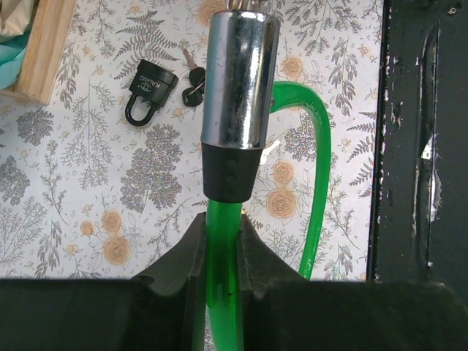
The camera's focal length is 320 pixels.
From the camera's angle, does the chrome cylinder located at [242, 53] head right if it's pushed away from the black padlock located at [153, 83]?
Yes
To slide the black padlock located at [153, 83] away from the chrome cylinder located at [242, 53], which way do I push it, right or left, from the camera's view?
Left
